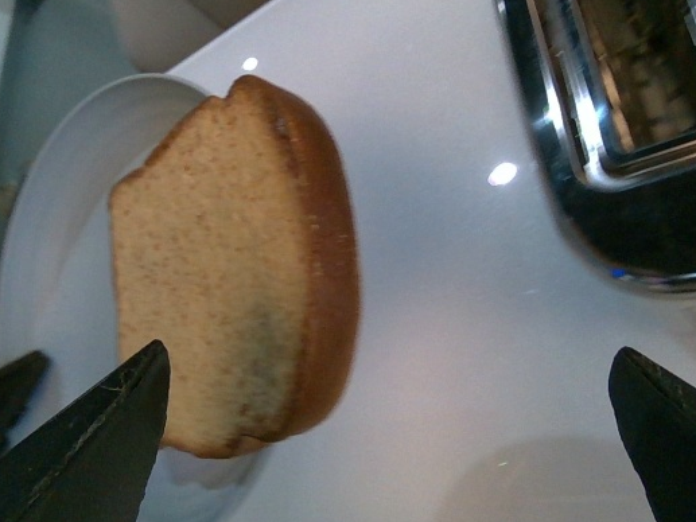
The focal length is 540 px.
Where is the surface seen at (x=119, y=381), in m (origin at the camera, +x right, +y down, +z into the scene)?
(-0.037, 0.019, 0.087)

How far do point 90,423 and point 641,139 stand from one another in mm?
202

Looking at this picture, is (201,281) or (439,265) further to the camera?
(439,265)

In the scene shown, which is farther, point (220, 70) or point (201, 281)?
point (220, 70)

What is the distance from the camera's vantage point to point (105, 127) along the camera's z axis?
249 millimetres

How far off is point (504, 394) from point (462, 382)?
0.112 ft

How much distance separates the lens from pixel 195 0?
0.879m

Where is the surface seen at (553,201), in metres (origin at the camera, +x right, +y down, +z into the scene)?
(0.082, -0.024, 0.212)

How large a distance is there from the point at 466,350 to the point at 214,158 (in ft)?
1.029

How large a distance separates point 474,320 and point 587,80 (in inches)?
9.63

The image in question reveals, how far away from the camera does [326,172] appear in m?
0.133

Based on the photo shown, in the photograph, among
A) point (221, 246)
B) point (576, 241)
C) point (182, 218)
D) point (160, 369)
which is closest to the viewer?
point (160, 369)

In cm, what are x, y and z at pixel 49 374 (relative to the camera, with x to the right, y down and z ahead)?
(-15.0, 5.7, 26.8)

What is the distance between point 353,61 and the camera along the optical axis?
57.4cm

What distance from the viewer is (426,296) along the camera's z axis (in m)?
0.456

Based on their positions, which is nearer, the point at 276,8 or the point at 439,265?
the point at 439,265

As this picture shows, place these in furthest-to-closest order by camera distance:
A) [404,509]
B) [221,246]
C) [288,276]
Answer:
[404,509]
[221,246]
[288,276]

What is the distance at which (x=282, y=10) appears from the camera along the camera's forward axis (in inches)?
26.60

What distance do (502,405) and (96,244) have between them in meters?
0.298

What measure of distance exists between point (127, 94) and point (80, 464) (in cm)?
19.8

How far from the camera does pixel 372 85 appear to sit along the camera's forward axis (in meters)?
0.548

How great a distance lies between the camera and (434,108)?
0.493 m

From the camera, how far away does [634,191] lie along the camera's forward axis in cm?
19.2
